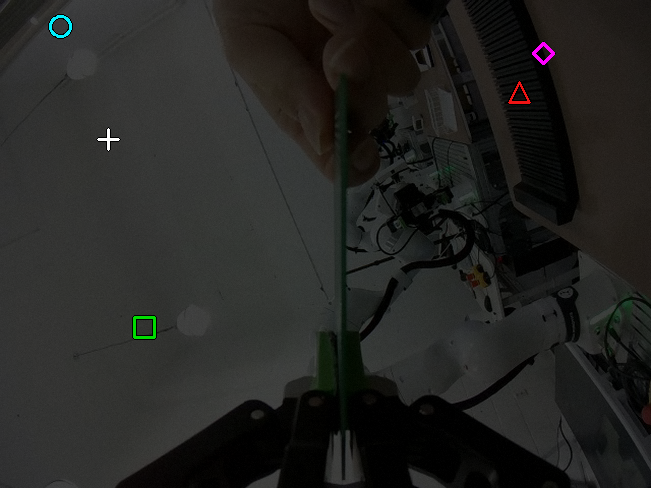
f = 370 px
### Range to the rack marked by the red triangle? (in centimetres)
50

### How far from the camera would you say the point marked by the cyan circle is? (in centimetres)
311

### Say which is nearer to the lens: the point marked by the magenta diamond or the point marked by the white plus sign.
point marked by the magenta diamond

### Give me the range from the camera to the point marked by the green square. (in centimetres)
513

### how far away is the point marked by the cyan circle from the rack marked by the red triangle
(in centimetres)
524

